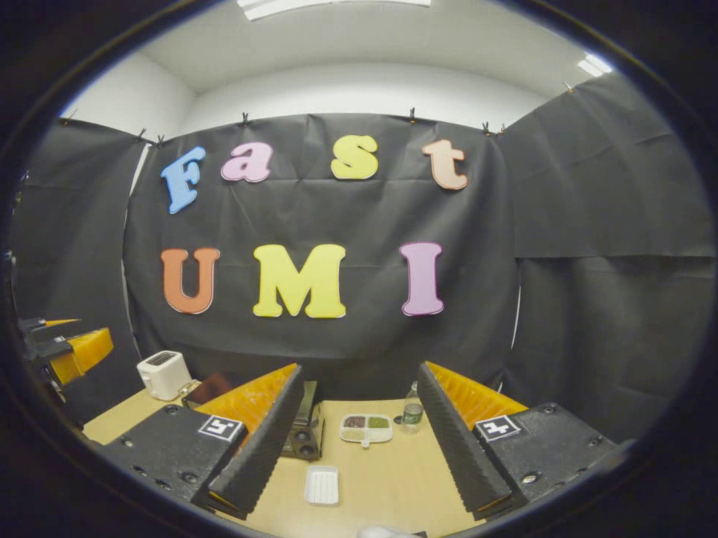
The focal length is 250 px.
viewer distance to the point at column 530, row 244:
76.4 cm
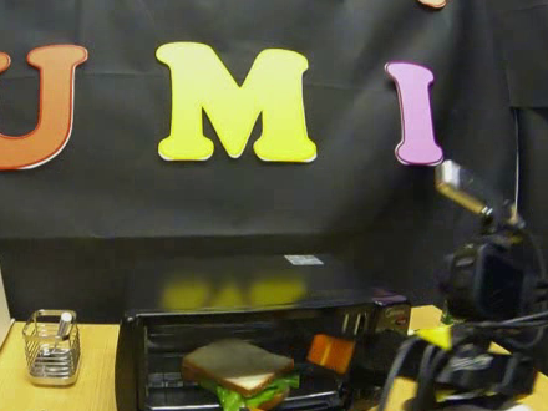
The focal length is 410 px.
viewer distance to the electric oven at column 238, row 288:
42.3 cm
